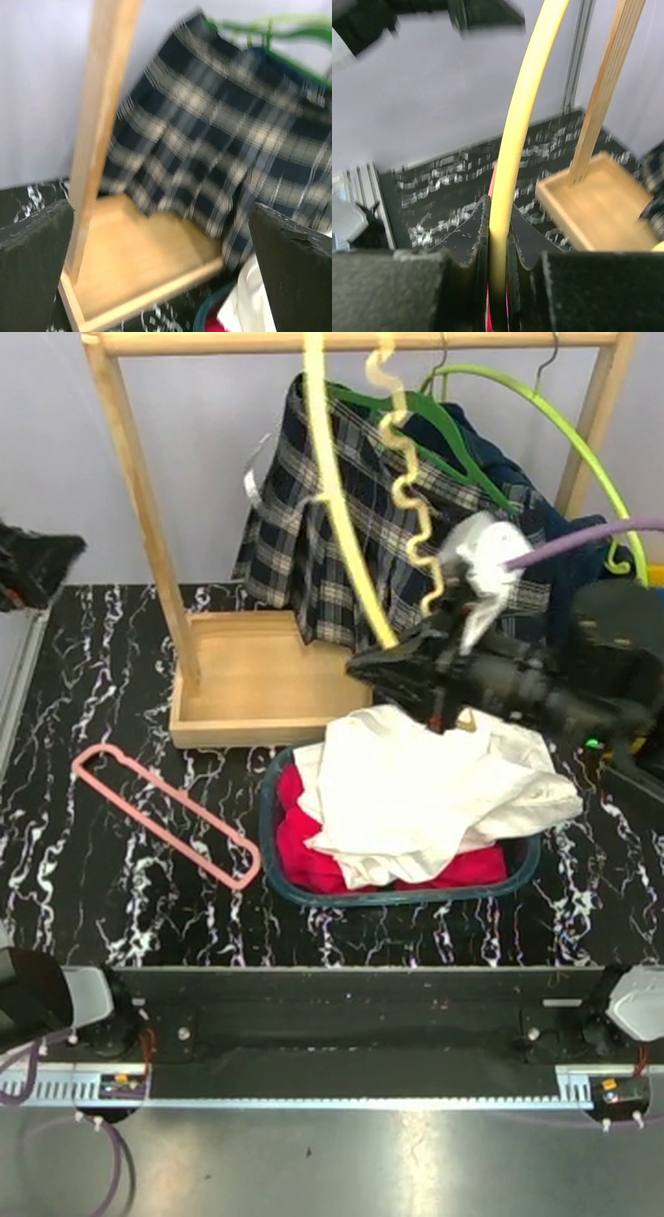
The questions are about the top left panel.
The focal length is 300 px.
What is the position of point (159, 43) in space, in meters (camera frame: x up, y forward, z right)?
(0.229, 0.566, -0.013)

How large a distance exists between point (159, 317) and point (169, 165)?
0.288 m

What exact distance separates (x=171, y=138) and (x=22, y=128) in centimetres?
27.8

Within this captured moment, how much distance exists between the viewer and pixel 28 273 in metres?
0.099

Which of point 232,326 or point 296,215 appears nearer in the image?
point 232,326

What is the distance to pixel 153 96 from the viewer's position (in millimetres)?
508

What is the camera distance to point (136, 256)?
2.073 feet

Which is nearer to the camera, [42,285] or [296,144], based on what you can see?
[42,285]

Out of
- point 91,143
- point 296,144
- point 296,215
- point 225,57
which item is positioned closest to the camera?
point 91,143

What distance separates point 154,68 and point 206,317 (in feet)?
1.392

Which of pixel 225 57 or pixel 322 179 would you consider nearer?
pixel 225 57

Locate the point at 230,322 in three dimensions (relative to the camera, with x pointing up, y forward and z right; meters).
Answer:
(-0.254, 0.486, 0.105)

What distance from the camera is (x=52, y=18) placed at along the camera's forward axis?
1.454 feet

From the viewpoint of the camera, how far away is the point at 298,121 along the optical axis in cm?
48.7

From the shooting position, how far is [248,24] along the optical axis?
2.101 feet

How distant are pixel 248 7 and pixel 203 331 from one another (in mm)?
610

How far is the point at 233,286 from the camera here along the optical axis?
0.556 meters

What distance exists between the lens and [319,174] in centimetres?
53.3

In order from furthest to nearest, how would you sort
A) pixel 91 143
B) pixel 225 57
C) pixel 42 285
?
1. pixel 225 57
2. pixel 91 143
3. pixel 42 285

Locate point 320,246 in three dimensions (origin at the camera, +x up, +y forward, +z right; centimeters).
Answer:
(-2.4, 8.9, 4.6)

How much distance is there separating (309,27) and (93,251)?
535 mm

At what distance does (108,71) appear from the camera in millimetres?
256

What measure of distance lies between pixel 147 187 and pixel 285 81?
0.326 meters
